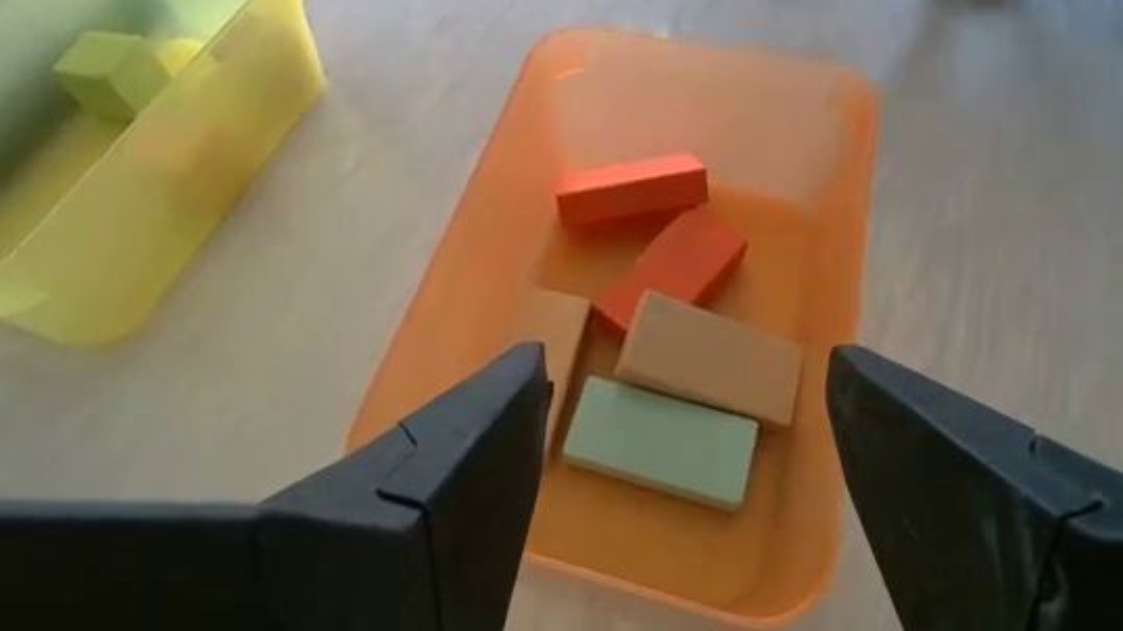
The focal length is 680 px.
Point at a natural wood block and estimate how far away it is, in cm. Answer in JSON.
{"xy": [710, 358], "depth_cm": 23.4}
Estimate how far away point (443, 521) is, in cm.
6.5
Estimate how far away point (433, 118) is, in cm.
32.7
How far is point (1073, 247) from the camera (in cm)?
27.3
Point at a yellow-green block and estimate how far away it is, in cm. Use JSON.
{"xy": [109, 72], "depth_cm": 30.7}
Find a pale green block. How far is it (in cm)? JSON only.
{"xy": [658, 443], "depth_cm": 22.3}
